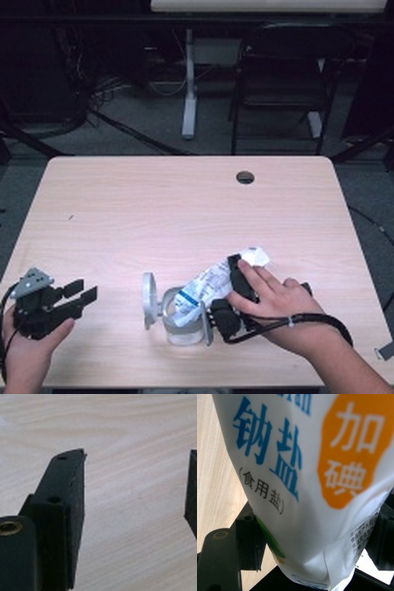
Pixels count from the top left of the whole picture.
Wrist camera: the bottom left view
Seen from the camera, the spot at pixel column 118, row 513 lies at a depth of 205 mm.
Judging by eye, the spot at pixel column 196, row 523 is 108 mm from the camera.
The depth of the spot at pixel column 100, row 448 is 232 mm.
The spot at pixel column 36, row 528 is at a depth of 84 mm.
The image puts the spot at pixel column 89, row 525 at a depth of 197 mm.
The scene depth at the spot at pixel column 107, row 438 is 239 mm.
